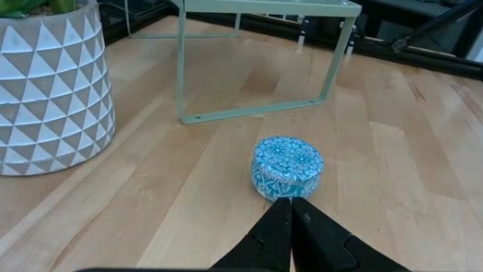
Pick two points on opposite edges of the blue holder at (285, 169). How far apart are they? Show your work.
Real span ≈ 6.1 cm
Opposite edges: (251, 169), (322, 169)
Span in pixels = 322 - 251 = 71 px
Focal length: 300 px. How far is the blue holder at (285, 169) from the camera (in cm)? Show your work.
Depth = focal length * real span / span in pixels = 300 * 6.1 / 71 = 25.8 cm
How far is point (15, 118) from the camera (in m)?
0.213
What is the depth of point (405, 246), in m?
0.252
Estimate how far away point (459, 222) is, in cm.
28.4
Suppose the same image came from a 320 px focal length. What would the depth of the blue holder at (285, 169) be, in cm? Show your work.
Depth = focal length * real span / span in pixels = 320 * 6.1 / 71 = 27.5 cm
